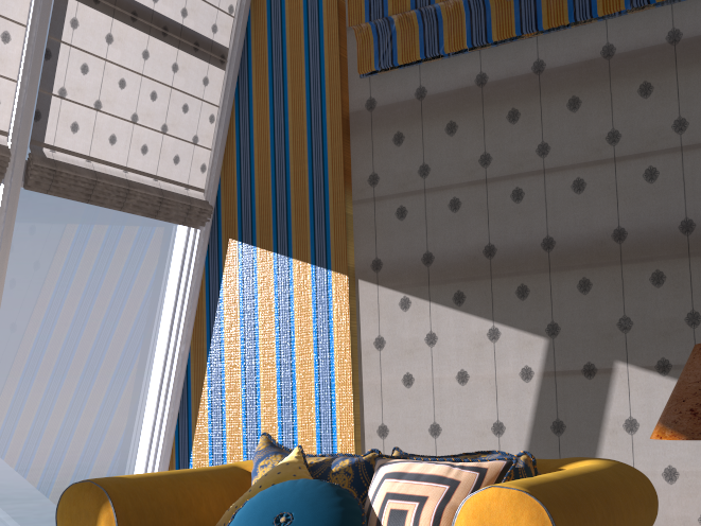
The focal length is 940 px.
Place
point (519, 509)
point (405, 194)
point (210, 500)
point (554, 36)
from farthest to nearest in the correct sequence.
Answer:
1. point (405, 194)
2. point (554, 36)
3. point (210, 500)
4. point (519, 509)

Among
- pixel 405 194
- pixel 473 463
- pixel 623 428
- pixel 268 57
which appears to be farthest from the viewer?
pixel 268 57

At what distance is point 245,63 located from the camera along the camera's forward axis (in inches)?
226

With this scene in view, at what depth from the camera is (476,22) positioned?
16.2 feet

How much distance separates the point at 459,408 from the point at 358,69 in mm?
1945

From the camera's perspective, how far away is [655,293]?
4367 mm

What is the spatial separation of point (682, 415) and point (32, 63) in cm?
351

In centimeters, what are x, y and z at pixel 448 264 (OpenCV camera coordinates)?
(51, 1, 493)

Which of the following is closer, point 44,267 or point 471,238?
point 471,238

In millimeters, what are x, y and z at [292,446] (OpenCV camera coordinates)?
(-329, 1037, 5247)

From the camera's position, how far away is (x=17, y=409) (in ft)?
90.5

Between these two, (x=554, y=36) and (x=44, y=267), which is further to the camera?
(x=44, y=267)

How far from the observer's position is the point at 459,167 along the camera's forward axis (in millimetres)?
4962

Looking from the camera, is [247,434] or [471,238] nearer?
[471,238]

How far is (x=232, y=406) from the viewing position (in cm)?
549

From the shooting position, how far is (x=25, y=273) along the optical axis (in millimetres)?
28276

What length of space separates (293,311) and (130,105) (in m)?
1.42

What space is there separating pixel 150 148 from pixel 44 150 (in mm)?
728

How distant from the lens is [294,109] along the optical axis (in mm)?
5514

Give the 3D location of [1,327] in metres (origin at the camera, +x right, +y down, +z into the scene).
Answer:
(-10.24, 1.89, 27.57)

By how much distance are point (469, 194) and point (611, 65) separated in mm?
929

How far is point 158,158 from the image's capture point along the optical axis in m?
5.31

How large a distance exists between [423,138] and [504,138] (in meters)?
0.46
